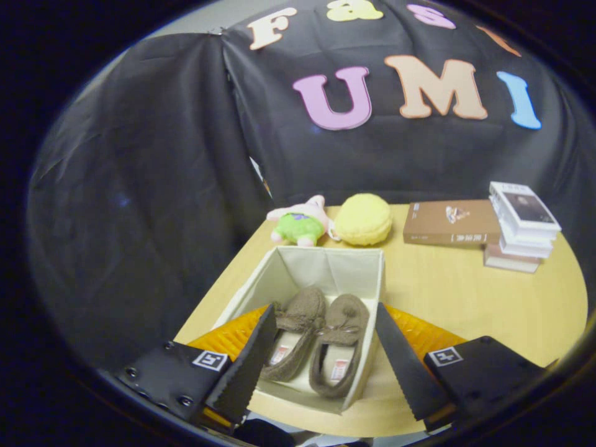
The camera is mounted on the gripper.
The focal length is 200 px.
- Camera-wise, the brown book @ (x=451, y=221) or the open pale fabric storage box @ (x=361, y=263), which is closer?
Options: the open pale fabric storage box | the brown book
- the open pale fabric storage box
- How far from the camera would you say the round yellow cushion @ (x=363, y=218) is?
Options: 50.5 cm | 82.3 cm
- 50.5 cm
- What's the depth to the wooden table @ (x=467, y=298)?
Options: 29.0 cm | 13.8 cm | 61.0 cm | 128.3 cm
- 29.0 cm
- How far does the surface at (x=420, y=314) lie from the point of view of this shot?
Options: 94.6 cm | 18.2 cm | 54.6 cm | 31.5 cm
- 31.5 cm
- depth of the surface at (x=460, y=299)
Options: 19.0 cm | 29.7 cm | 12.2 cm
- 29.7 cm
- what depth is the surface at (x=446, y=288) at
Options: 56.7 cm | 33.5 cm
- 33.5 cm
